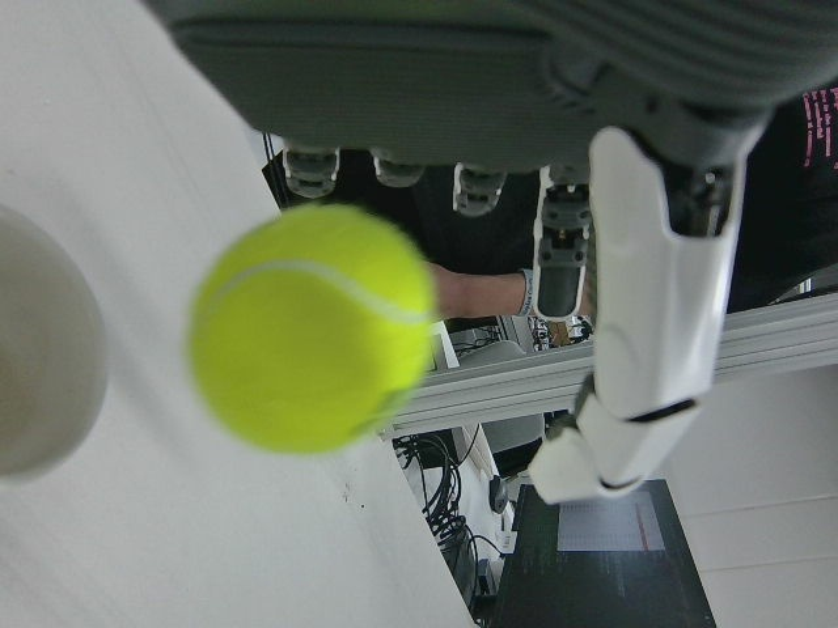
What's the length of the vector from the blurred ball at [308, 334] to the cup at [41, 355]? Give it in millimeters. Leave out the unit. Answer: 178
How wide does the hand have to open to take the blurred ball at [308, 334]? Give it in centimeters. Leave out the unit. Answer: 5.7
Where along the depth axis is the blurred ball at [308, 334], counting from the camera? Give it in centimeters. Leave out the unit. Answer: 13.1
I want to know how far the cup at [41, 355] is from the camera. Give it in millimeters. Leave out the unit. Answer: 249
